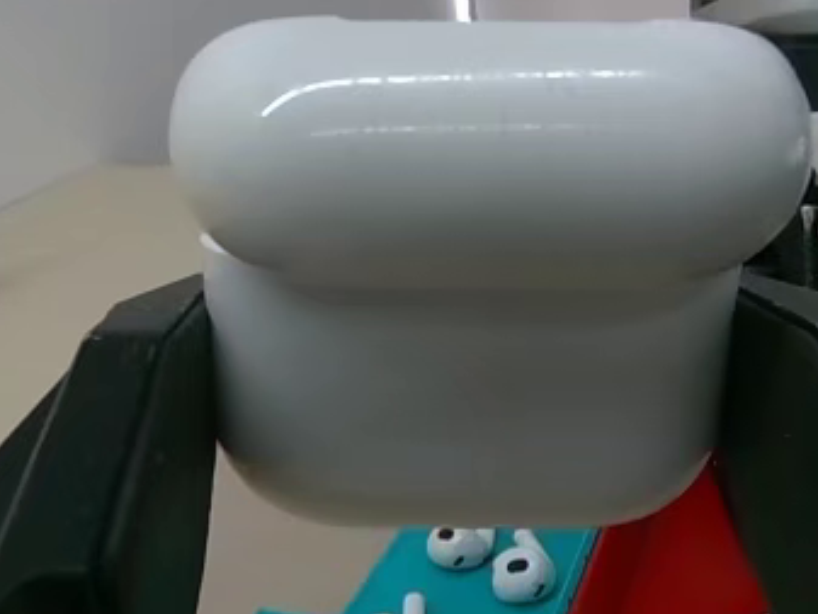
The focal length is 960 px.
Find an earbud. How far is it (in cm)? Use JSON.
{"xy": [457, 549], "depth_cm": 27.3}
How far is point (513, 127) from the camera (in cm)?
7.3
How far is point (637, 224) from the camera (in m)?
0.074
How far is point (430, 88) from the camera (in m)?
0.074
